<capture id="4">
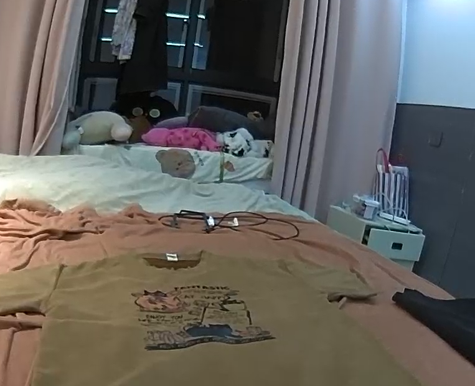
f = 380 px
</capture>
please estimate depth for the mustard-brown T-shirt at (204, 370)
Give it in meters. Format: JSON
{"value_m": 0.45}

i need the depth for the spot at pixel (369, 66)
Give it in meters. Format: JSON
{"value_m": 2.16}

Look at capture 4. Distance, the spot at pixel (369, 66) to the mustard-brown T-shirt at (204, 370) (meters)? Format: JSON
{"value_m": 2.17}

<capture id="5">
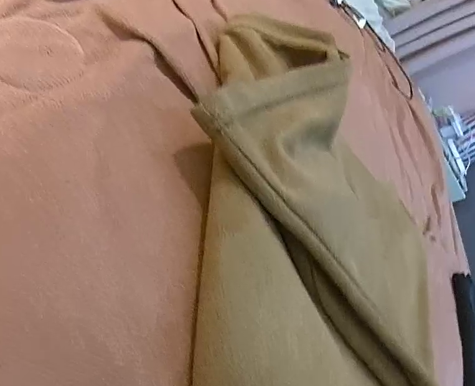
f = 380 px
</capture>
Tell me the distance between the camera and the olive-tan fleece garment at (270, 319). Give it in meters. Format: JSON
{"value_m": 0.16}

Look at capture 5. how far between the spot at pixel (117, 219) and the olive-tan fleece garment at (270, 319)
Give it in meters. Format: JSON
{"value_m": 0.08}

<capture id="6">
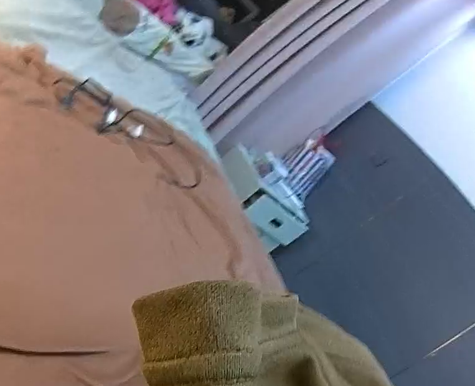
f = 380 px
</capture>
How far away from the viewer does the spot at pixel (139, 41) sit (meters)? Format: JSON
{"value_m": 1.62}

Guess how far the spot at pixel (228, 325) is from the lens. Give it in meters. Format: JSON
{"value_m": 0.09}

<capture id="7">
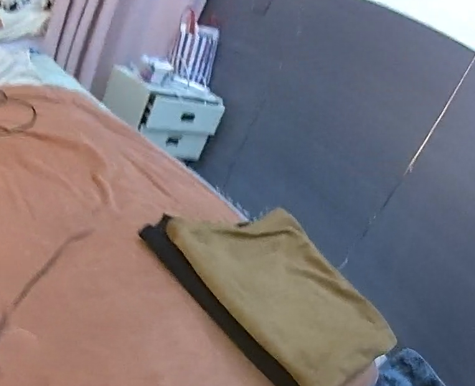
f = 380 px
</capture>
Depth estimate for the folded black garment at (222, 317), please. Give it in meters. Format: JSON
{"value_m": 0.49}

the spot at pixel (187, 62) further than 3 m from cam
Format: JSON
{"value": false}

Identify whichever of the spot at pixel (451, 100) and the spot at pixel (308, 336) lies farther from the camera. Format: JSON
{"value": "spot at pixel (451, 100)"}

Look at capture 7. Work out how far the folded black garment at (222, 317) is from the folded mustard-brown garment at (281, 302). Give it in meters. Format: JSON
{"value_m": 0.09}

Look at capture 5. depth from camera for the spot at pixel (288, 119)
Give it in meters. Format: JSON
{"value_m": 0.21}

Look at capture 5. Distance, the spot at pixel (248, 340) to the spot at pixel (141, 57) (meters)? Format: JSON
{"value_m": 0.17}

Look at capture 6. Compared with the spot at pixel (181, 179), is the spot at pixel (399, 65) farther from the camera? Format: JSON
{"value": true}

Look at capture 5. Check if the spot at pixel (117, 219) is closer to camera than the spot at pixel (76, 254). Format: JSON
{"value": false}

